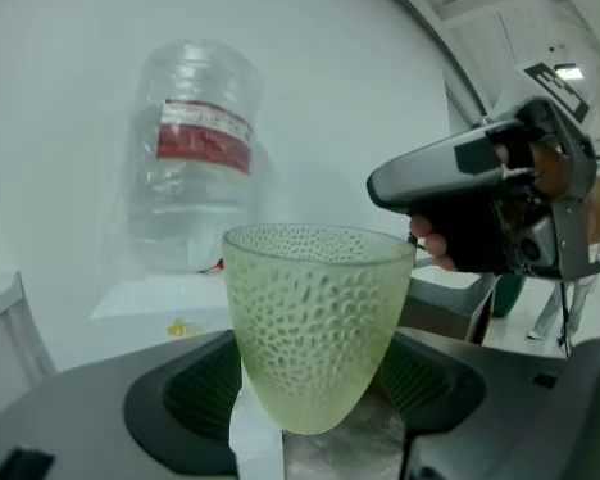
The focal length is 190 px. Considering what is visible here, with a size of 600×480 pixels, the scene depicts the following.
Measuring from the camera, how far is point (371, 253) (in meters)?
0.097

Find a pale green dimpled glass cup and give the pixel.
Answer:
(310,321)

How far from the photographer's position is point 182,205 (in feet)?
0.848

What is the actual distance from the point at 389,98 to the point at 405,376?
3.773 feet

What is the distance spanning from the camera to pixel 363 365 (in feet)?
0.201

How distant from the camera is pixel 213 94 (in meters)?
0.261

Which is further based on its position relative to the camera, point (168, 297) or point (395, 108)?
point (395, 108)

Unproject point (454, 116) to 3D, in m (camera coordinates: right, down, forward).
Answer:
(1.677, -1.379, 1.552)

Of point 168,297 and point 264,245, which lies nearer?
point 264,245

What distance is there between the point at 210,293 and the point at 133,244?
14.5 centimetres

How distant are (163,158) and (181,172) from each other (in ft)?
0.112

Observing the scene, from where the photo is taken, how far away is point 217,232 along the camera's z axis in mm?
308

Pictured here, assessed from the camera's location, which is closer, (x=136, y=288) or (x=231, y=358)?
(x=231, y=358)

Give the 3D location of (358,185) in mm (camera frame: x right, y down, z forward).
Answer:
(234, -221, 744)

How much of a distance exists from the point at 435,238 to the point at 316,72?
0.795 metres

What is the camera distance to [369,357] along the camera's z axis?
61 mm

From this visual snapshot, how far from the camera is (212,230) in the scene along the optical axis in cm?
30.0

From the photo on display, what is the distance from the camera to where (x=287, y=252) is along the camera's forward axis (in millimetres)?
107
